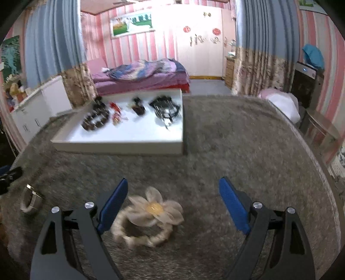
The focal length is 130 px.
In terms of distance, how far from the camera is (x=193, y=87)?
271.3 cm

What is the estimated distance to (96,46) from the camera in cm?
281.4

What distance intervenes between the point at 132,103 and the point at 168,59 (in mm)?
3324

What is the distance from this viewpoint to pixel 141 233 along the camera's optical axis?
0.442 ft

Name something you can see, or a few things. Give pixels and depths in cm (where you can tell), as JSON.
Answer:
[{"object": "bed", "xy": [140, 75], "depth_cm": 194.7}, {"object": "cream flower bracelet", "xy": [149, 219]}, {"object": "shallow white tray", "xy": [121, 146], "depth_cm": 22.4}]

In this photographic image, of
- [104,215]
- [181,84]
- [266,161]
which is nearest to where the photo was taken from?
[104,215]

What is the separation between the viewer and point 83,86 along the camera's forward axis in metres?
1.222

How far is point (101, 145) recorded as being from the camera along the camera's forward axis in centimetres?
22.5

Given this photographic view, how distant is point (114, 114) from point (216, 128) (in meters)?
0.283

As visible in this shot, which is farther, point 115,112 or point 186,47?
point 186,47

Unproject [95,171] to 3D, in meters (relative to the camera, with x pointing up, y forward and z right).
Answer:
(-0.055, 0.211, -0.142)

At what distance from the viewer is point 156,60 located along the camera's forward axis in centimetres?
314.3

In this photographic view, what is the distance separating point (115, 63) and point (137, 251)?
4.467 meters

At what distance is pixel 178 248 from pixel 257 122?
0.332 m

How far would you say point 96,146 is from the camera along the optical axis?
0.227 meters

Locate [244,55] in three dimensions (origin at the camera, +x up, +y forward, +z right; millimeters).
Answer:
(972, 1110, 804)

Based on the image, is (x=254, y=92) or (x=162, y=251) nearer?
(x=162, y=251)

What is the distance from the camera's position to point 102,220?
59 millimetres
